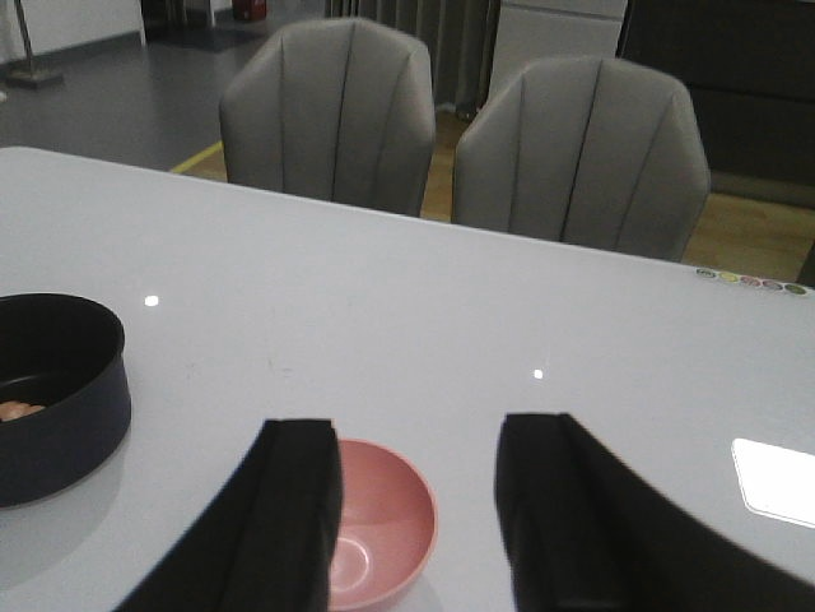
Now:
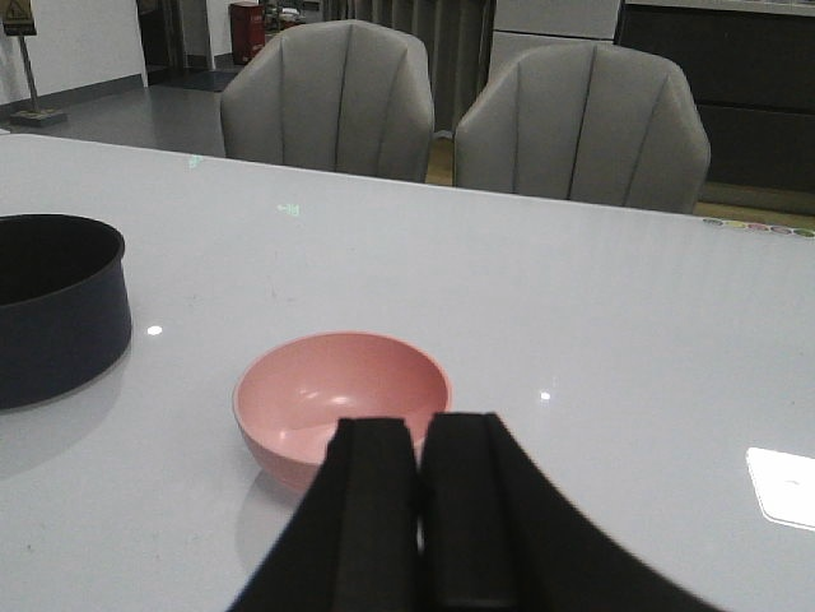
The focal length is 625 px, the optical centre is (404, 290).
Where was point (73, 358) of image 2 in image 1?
[74, 458]
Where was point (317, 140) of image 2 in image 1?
[317, 147]
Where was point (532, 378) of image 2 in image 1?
hidden
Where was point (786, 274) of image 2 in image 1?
[772, 343]
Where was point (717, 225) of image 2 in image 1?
[710, 277]
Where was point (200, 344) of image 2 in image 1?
[197, 426]
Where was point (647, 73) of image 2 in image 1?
[652, 95]
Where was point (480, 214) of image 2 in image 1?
[476, 260]
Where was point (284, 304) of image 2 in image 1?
[279, 375]
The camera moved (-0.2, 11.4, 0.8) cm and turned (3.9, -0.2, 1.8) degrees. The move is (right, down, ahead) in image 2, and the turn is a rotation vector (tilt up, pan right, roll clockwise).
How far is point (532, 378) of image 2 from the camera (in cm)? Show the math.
Same point in image 1: hidden, so can't triangulate
Depth ≈ 51.0 cm
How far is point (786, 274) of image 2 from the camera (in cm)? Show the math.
Same point in image 1: (772, 343)
Lens distortion: small
With the camera's turn undone = (772, 343) rotated by (-3.9, 0.2, -1.8) degrees = (780, 375)
Shift in y = 375 - 274 = 101 px
Pixels from centre = 375 - 290 = 85 px
Depth = (focal length · move down - pixels from centre · move ahead) / shift = (625 · 11.4 - 85 · 0.8) / 101 = (7125 - 68) / 101 = 7057 / 101 = 69.9 cm
